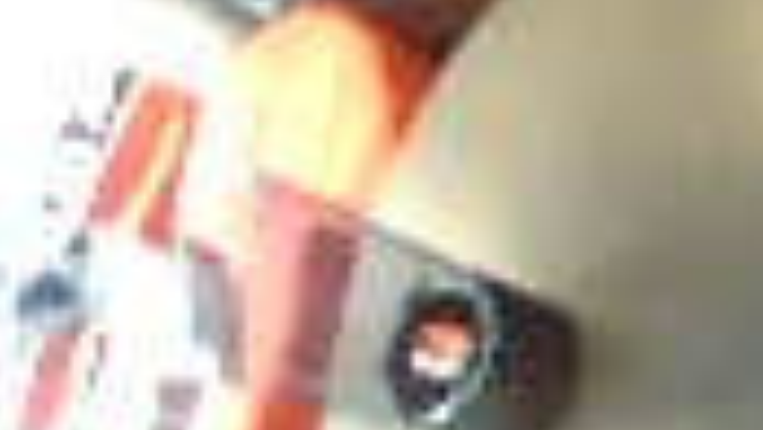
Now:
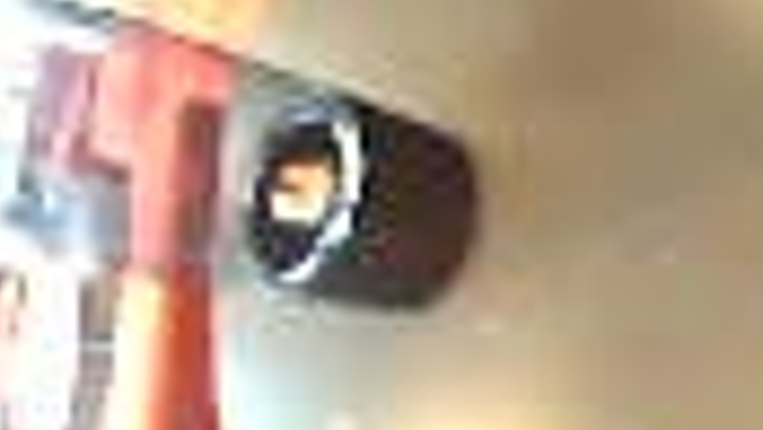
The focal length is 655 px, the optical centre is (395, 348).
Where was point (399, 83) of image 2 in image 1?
[519, 258]
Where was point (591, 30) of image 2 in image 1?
[696, 233]
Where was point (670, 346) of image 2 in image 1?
out of view
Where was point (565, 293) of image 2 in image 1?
out of view
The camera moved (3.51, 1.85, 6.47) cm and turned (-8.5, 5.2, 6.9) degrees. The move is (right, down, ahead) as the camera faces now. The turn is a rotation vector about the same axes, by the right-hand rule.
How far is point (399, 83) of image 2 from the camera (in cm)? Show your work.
Match in image 1: (519, 258)
Lens distortion: too large to triangulate
Estimated depth ≈ 42.3 cm
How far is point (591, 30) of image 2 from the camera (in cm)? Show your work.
Match in image 1: (696, 233)
Lens distortion: too large to triangulate
Estimated depth ≈ 31.3 cm
